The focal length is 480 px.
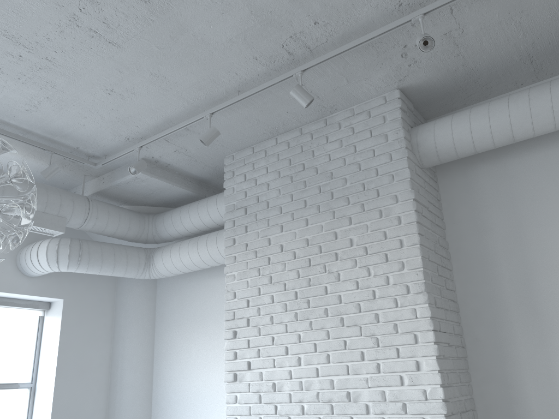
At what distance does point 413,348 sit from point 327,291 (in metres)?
0.71

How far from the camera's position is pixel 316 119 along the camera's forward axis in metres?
3.79

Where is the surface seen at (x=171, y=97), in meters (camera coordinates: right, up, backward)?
(-0.77, 0.79, -3.43)

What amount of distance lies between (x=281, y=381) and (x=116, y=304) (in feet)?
8.29

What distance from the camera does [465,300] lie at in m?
3.36

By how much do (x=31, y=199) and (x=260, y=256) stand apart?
219cm

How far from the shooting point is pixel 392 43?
2.98 m

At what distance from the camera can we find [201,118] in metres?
3.57

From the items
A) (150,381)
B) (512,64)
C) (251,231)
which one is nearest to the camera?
(512,64)

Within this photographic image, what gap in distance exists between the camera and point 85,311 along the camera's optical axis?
4.91m

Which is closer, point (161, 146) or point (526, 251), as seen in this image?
point (526, 251)

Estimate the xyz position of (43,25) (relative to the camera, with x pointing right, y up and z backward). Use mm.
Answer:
(-1315, 1026, -2696)

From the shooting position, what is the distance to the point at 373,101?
3.52 m

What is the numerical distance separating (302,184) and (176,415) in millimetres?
2667

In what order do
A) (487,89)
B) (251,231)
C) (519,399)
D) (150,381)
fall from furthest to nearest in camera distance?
(150,381) > (251,231) > (487,89) > (519,399)

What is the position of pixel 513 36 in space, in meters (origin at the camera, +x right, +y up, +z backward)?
(1.44, 1.06, -2.96)

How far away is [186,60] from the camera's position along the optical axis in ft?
9.99

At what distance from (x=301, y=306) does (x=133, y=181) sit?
79.6 inches

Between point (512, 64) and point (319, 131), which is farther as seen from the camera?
point (319, 131)

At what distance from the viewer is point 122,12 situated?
263 centimetres

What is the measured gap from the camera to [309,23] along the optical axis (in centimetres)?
278

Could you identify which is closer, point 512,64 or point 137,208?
point 512,64

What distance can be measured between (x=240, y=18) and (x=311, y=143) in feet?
4.18
